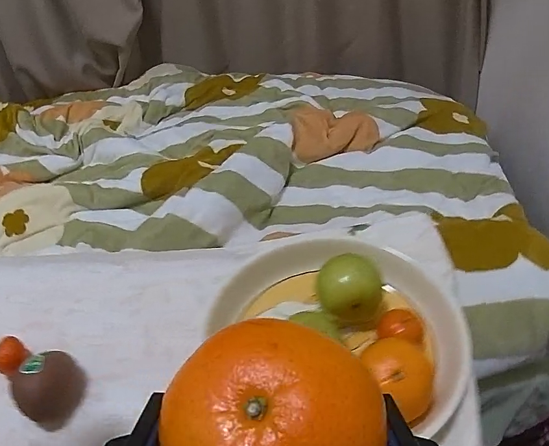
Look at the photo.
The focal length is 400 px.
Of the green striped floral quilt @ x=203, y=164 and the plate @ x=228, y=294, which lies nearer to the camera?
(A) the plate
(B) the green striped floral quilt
A
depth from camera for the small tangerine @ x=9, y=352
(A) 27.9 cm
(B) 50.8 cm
A
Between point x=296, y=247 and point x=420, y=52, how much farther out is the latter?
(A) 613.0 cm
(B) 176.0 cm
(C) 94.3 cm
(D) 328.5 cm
C
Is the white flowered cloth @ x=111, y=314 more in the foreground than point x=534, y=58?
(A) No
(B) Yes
B
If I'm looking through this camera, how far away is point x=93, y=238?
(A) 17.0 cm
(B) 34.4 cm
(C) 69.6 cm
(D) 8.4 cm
C
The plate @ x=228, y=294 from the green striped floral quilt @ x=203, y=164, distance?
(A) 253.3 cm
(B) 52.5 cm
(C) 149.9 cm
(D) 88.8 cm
B
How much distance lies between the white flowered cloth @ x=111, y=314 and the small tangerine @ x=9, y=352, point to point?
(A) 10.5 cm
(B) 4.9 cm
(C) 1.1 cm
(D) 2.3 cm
A
